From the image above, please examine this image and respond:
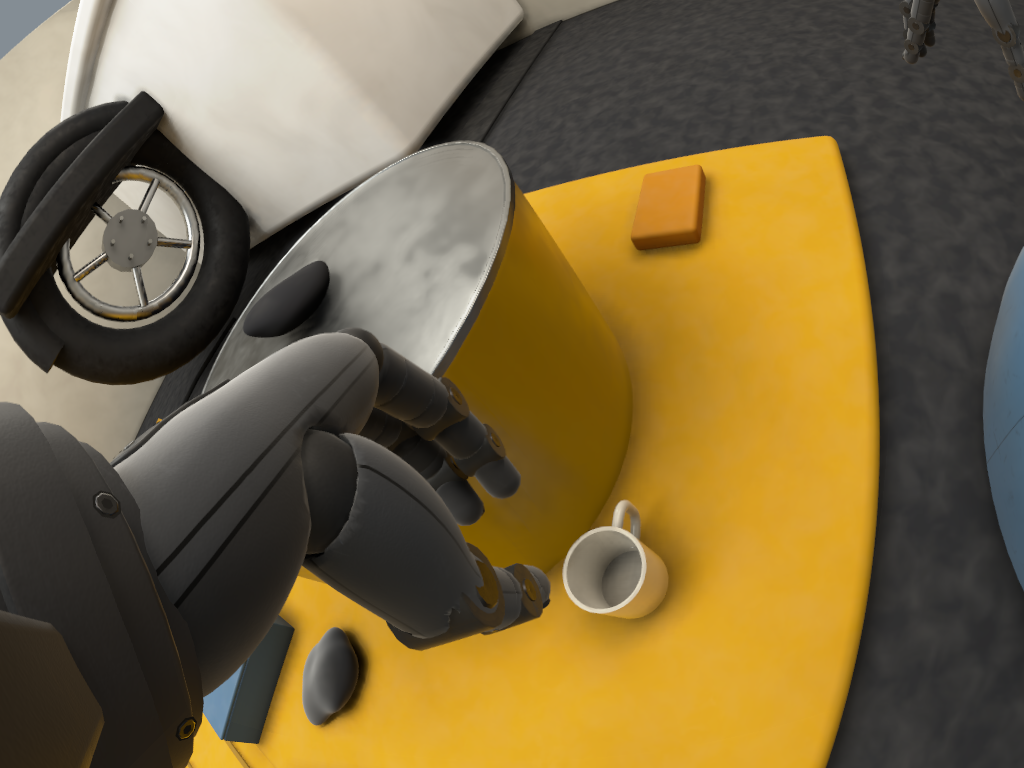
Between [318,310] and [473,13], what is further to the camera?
[473,13]

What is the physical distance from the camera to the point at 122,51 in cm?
109.0

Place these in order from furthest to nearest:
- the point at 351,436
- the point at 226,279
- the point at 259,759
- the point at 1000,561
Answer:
1. the point at 226,279
2. the point at 259,759
3. the point at 1000,561
4. the point at 351,436

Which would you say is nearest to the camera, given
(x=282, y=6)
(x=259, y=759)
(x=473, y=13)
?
(x=259, y=759)

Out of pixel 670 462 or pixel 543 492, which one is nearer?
pixel 543 492

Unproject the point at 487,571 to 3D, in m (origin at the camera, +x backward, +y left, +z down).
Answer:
(-0.112, 0.006, 0.046)

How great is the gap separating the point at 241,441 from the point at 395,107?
5.223ft

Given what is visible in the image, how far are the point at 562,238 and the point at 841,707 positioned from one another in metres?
0.826

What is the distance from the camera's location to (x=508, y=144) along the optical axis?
1.346 meters

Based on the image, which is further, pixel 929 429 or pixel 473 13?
pixel 473 13

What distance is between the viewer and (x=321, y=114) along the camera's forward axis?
130.7 centimetres

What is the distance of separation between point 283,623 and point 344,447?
2.768 feet

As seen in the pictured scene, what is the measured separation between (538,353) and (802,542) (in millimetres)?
324

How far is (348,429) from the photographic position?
0.330 ft

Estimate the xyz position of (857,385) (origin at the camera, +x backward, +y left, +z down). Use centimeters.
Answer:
(-43.8, -38.4, 0.2)

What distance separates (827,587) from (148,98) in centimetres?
242.6

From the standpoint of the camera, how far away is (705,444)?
51.6 centimetres

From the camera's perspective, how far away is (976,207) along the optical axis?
452 millimetres

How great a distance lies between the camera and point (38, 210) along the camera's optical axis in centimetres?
103.3

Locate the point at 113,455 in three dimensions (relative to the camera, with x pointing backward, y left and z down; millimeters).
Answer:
(-2333, 2579, 463)

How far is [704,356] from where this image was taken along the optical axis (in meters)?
0.573

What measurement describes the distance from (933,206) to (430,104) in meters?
1.506

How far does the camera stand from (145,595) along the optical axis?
0.040 m
